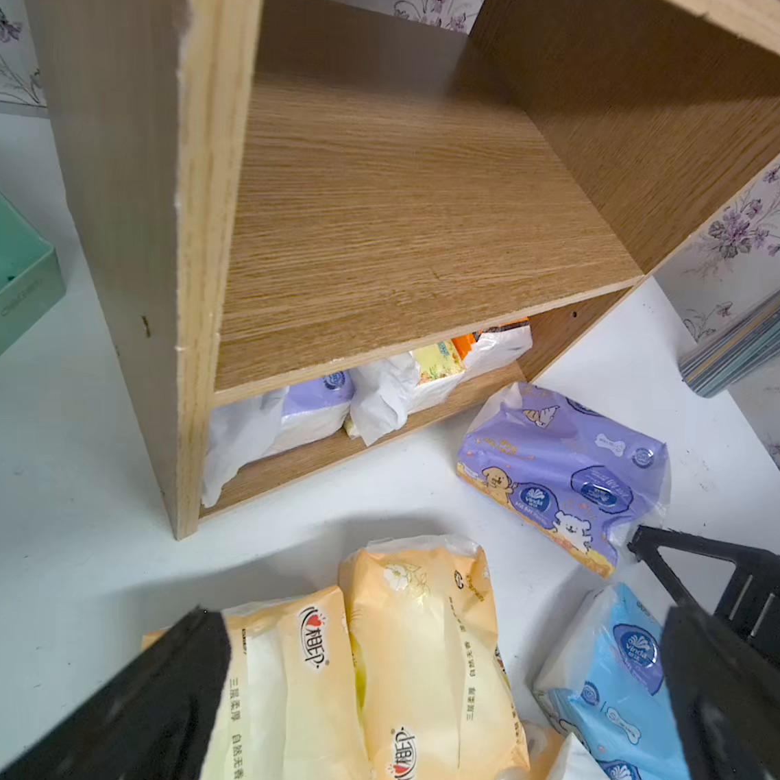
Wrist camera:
Q1. How far should I advance the hand so its fingertips are level with the purple pack at (572, 470)? Roughly is fine.
A1. about 200 mm

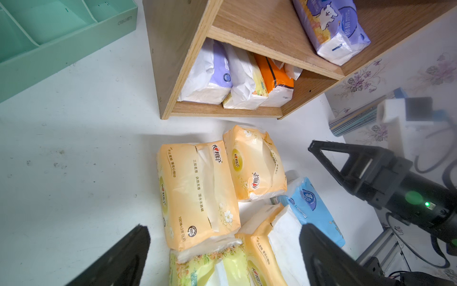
Q2. How far should I advance the hand so its fingertips are level with the purple pack at (335, 33)? Roughly is fine.
A2. about 217 mm

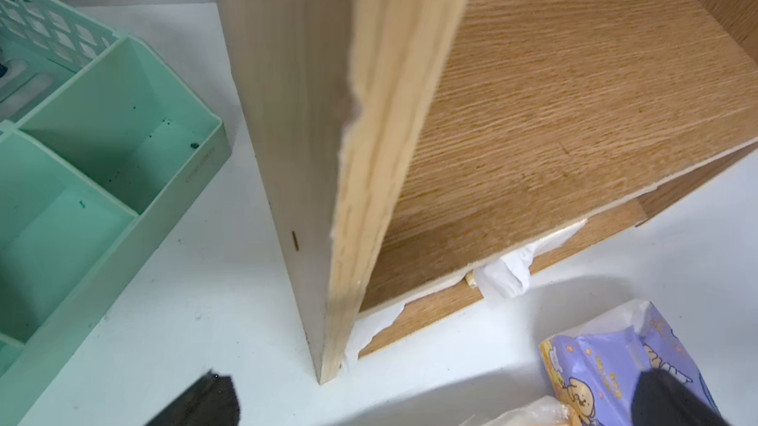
Q3. How far should I advance the hand so its fingertips are level with the purple pack at (597, 359)? Roughly is fine.
A3. about 138 mm

